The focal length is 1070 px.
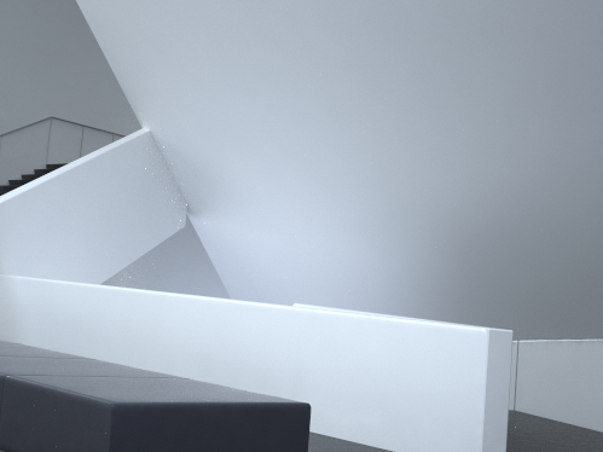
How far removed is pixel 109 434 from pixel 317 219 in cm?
1035

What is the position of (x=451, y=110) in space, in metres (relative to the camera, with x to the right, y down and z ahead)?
(1.55, -1.20, 11.26)

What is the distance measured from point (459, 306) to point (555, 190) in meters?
3.89

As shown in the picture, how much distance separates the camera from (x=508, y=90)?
33.9 ft

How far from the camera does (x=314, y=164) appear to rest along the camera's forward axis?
14506mm

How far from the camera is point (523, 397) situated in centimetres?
1399

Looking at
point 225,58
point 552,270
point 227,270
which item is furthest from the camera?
point 227,270

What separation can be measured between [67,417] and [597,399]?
824 centimetres

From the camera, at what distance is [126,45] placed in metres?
16.0

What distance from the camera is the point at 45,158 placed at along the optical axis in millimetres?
24051

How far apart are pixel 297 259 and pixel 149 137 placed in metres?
3.26

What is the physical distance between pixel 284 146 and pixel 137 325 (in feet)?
13.0

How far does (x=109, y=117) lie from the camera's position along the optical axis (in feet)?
85.1

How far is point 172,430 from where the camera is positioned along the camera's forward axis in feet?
19.4

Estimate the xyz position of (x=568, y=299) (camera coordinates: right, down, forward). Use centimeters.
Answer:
(301, 81, 1252)

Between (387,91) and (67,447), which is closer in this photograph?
(67,447)

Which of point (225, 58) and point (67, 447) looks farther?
point (225, 58)

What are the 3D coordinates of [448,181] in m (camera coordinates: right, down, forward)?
(1.67, -0.51, 12.39)

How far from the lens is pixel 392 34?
1094cm

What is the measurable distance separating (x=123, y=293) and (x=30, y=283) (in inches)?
81.8

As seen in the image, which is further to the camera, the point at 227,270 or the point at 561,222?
the point at 227,270

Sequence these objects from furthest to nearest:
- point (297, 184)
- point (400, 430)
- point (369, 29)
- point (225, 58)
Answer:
point (297, 184), point (225, 58), point (369, 29), point (400, 430)

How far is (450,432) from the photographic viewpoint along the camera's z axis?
28.6 feet
